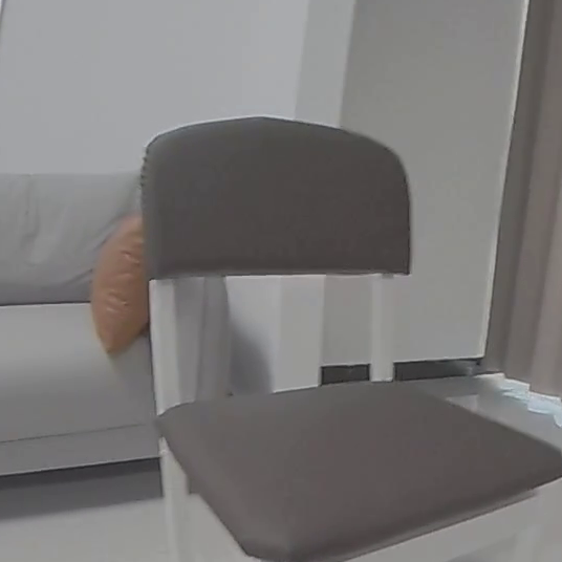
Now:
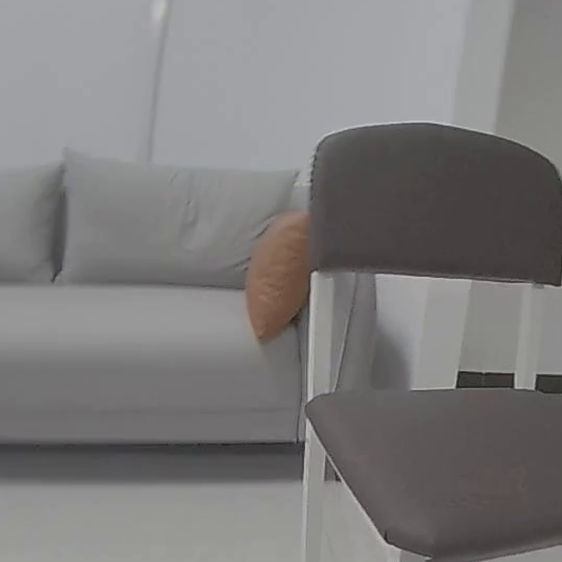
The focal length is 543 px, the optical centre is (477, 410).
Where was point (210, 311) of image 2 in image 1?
[58, 328]
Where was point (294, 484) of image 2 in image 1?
[157, 503]
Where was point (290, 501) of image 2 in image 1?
[156, 521]
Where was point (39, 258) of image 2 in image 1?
out of view
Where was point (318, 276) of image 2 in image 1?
[157, 284]
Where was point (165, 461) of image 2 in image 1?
[28, 494]
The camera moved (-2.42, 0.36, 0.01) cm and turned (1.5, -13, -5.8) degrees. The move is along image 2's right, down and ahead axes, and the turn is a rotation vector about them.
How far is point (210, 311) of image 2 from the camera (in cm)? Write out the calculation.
Same point in image 1: (58, 328)
Lens distortion: too large to triangulate
Depth ≈ 118.0 cm
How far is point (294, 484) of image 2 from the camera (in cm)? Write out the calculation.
Same point in image 1: (157, 503)
Lens distortion: too large to triangulate
Depth ≈ 133.0 cm
